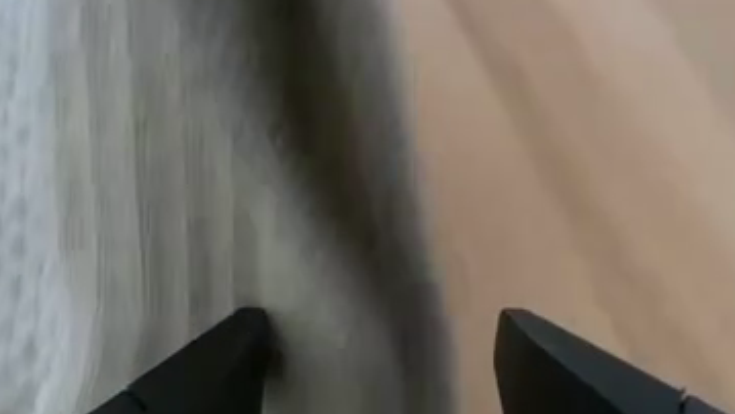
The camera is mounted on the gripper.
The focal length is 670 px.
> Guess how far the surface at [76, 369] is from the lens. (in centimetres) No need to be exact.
13 centimetres.
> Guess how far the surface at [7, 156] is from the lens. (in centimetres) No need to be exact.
15 centimetres.
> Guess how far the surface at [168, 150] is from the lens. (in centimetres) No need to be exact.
15 centimetres.
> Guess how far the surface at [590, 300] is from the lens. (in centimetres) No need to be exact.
14 centimetres.
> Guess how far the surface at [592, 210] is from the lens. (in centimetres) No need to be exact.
15 centimetres.
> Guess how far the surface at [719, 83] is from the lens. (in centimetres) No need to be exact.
16 centimetres.
